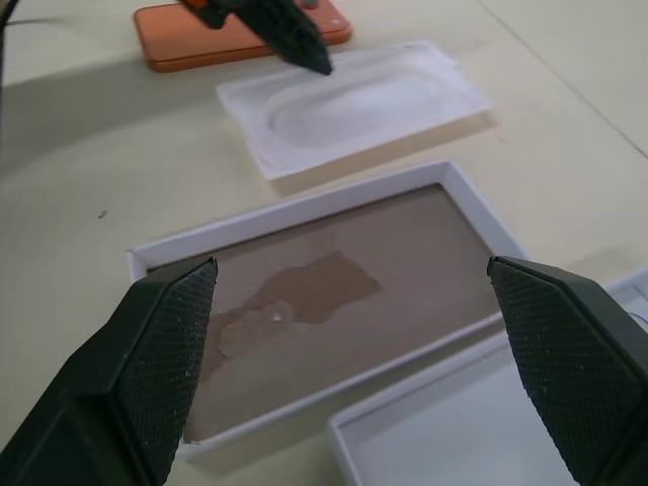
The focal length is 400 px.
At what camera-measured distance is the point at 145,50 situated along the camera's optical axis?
29.6 cm

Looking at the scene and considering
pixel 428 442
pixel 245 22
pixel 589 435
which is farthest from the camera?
pixel 245 22

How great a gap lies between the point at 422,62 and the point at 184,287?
0.305 m

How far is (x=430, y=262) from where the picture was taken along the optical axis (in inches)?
8.79

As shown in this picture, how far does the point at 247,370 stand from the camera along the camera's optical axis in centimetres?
18.6

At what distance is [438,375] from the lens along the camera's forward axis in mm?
182

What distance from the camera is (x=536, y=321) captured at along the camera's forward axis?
0.080 m

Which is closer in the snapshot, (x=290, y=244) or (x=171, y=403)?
(x=171, y=403)

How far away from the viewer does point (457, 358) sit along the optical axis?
0.187m

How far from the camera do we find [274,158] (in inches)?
10.15

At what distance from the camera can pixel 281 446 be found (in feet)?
0.556

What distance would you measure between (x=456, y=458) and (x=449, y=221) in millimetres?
128

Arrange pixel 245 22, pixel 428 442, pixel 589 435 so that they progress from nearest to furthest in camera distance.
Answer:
pixel 589 435, pixel 428 442, pixel 245 22

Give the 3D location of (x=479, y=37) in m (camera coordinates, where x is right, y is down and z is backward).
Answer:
(0.142, -0.181, -0.350)

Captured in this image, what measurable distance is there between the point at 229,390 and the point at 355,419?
58mm

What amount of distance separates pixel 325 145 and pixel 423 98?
9.1 cm

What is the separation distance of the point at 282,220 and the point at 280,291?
38mm

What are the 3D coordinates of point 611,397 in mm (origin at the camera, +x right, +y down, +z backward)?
(45, 24, -60)

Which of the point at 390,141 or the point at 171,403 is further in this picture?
the point at 390,141

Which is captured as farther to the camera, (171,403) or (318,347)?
(318,347)

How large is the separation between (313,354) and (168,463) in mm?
126

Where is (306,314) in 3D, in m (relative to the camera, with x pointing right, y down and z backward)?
(-0.006, 0.037, -0.205)

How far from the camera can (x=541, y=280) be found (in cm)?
7.9
